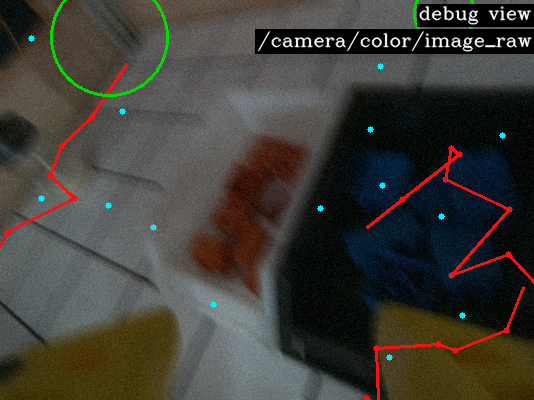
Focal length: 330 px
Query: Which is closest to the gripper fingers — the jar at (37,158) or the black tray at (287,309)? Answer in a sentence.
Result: My pick is the black tray.
